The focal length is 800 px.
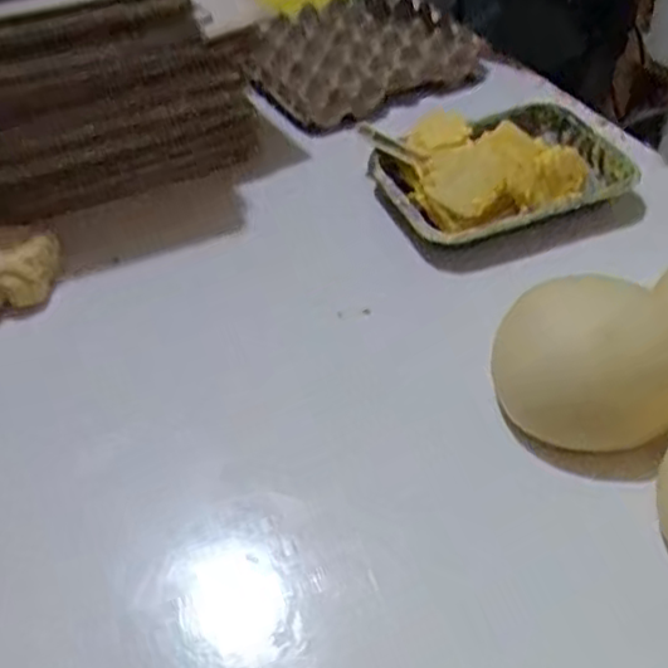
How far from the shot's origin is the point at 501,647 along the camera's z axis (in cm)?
67.5

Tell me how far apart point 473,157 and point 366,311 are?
8.88 inches

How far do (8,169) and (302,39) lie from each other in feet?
1.702

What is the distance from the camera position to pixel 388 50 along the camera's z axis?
1.164m

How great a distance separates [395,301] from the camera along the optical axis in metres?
0.792

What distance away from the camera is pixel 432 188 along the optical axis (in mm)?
877

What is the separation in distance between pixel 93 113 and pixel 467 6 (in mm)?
689

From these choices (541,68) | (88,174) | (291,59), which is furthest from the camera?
(541,68)

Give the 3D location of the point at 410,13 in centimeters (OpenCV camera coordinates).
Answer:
(12.3, -51.3, 128.4)

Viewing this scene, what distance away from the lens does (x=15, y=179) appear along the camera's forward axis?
2.987 feet

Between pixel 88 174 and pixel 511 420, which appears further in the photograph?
pixel 88 174

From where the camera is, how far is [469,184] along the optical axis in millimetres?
866

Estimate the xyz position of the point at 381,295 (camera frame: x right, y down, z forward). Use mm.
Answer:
(47, -39, 795)

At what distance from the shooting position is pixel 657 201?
0.907m

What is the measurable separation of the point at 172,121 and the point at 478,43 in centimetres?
52.7

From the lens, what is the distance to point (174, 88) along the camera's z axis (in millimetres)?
913

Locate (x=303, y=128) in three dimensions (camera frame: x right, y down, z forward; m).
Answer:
(-0.040, -0.271, 1.061)

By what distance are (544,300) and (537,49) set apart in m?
0.860

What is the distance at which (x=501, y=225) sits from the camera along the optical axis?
0.854 metres

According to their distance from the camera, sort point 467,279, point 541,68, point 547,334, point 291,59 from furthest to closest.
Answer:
point 541,68 → point 291,59 → point 467,279 → point 547,334

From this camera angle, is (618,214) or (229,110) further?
(229,110)

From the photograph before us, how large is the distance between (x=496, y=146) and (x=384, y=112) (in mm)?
269

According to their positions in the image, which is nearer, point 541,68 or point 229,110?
point 229,110
